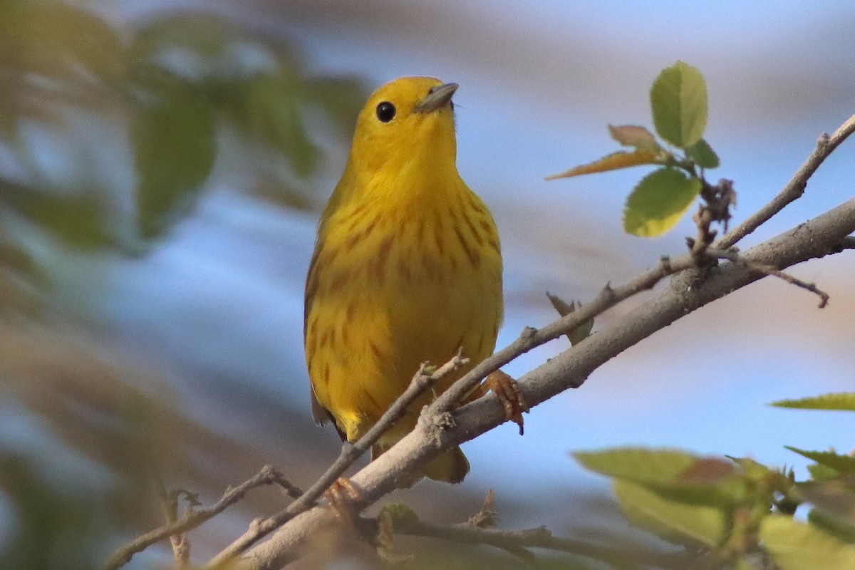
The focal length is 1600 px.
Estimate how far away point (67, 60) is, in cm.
43.5
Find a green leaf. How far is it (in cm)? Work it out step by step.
Pixel: (672, 474)
Endpoints: (573, 454), (747, 491)
Size in the image = √((747 − 573)² + (491 − 454)²) = 178 px
Actual size ≈ 3.9 cm
Distance = focal length × actual size ÷ size in the image = 1600 × 3.9 ÷ 178 = 35.1 cm
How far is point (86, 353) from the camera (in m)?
0.468
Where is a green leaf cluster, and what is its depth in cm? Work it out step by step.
Pixel: (665, 154)
Endpoints: (636, 234), (691, 67)
Size in the image = √((691 − 636)² + (234 − 67)²) = 176 px
Actual size ≈ 4.4 cm
Distance = focal length × actual size ÷ size in the image = 1600 × 4.4 ÷ 176 = 40.0 cm
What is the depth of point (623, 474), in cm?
34.9
